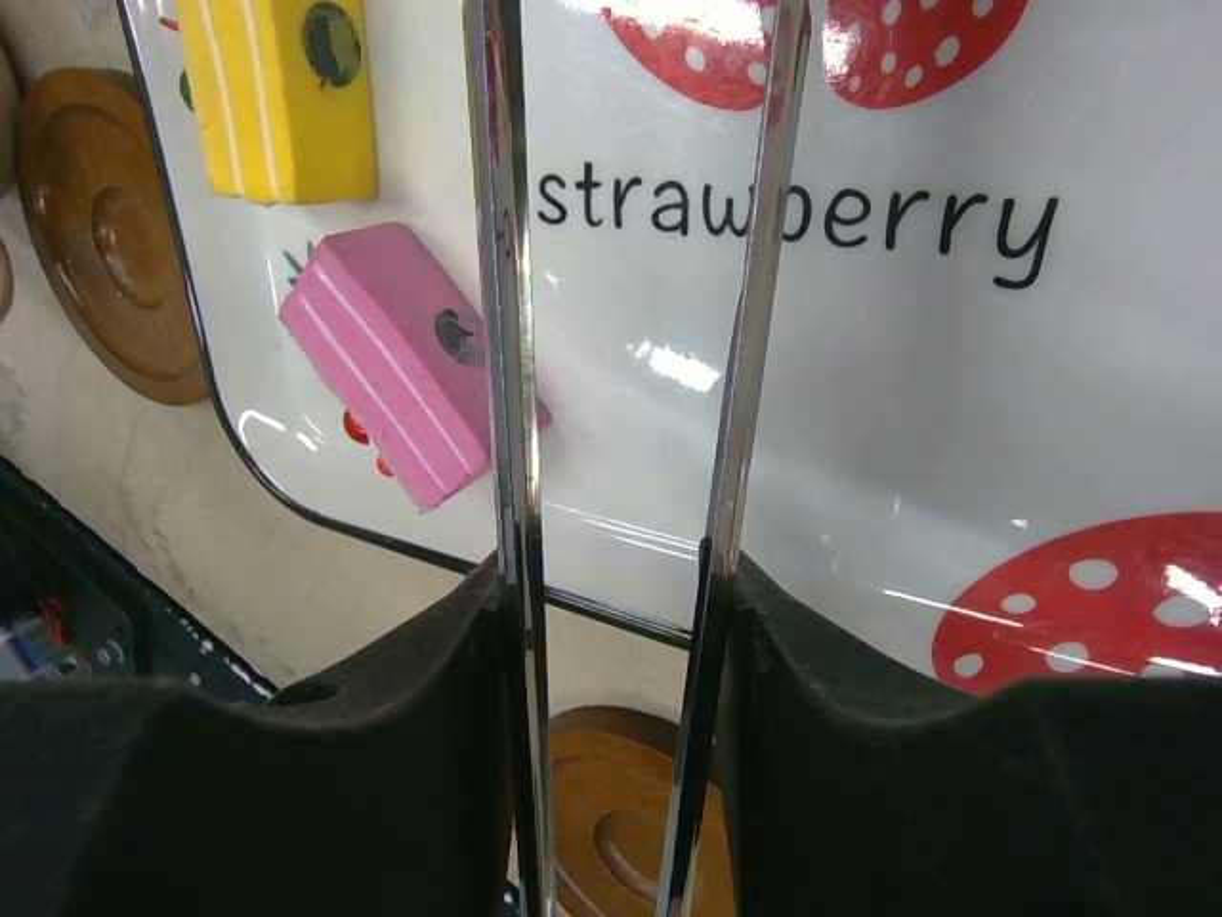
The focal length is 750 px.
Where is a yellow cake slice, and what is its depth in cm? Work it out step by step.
Position in the image: (277, 67)
Edges: (195, 105), (372, 92)
Apparent span = sqrt((372 - 195)^2 + (105 - 92)^2) = 177 px
Actual span: about 4.2 cm
Depth = focal length * actual span / apparent span = 750 * 4.2 / 177 = 17.8 cm
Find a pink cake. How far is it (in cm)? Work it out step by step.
Position in the image: (375, 314)
Edges: (344, 400), (470, 307)
Apparent span = sqrt((470 - 344)^2 + (400 - 307)^2) = 157 px
Actual span: about 4.0 cm
Depth = focal length * actual span / apparent span = 750 * 4.0 / 157 = 19.1 cm
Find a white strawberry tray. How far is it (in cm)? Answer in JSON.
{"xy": [995, 367], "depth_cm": 14.2}
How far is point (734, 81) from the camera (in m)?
0.145
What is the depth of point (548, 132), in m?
0.168
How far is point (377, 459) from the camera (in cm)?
23.4
